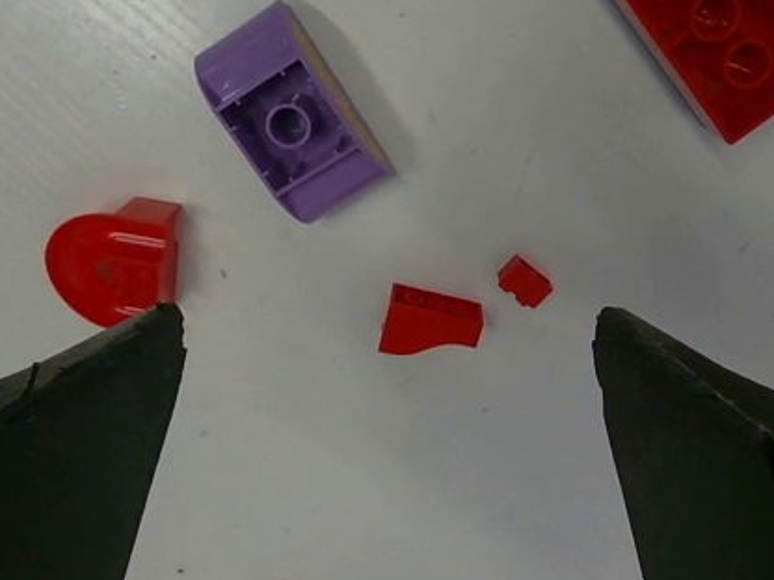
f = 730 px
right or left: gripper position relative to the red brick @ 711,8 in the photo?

left

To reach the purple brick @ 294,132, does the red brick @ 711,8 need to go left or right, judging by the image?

left

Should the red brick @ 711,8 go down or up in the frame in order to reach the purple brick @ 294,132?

down

